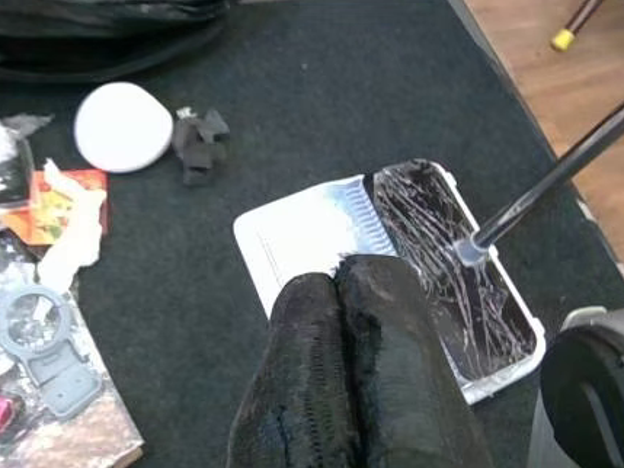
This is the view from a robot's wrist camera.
distance from camera to the point at column 344, row 303? Use a full sentence.
The depth at the point at column 344, row 303 is 0.087 meters.
Has the point at column 357, row 204 got more than 1 meter of space between it and the camera?
nope
Which of the point at column 496, row 3 and the point at column 154, row 390 is the camera farther from? Use a full sentence.
Of the point at column 496, row 3 and the point at column 154, row 390, the more remote from the camera is the point at column 496, row 3.
